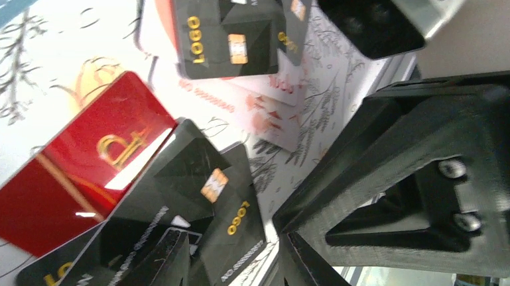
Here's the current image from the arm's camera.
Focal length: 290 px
The vertical direction in the picture that takes the red card at pixel (62,194) to the black VIP card at pixel (229,18) is up.
For horizontal centring in the image, the red card at pixel (62,194) has to move to the right.
The side of the image the red card at pixel (62,194) must move toward to reach the black VIP card at pixel (229,18) is the right.
Along the camera's depth axis, the black VIP card at pixel (229,18) relative to the red card at pixel (62,194) is farther.
